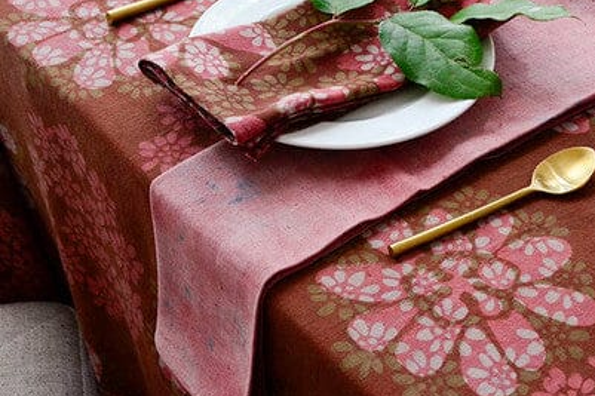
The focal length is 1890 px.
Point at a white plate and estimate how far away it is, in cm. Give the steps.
Location: (362, 119)
Edges: (220, 0), (431, 131)
Apparent size = √((431 - 220)² + (131 - 0)²) = 248 px
Physical size ≈ 17.5 cm
Depth = focal length × physical size / apparent size = 1890 × 17.5 / 248 = 133.4 cm
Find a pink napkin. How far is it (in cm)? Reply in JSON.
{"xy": [346, 195], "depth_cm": 128.7}
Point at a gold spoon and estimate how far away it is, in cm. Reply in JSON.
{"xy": [542, 180], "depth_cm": 130.7}
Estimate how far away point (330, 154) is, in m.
1.32
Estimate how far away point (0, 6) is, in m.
1.48
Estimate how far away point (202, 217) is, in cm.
127.6
